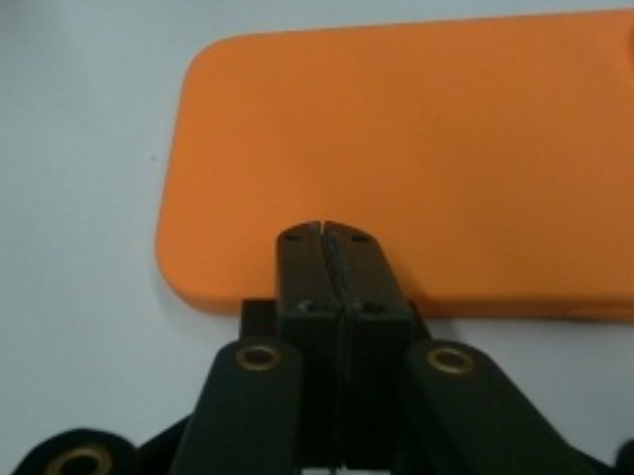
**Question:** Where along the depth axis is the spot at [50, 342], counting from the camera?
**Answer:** approx. 121 millimetres

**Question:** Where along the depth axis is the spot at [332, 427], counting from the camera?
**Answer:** approx. 77 millimetres

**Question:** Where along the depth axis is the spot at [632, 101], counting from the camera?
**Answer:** approx. 125 millimetres

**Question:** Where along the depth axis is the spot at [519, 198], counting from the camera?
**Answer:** approx. 117 millimetres

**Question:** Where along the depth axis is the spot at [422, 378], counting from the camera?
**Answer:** approx. 69 millimetres

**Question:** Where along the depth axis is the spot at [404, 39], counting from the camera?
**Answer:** approx. 127 millimetres

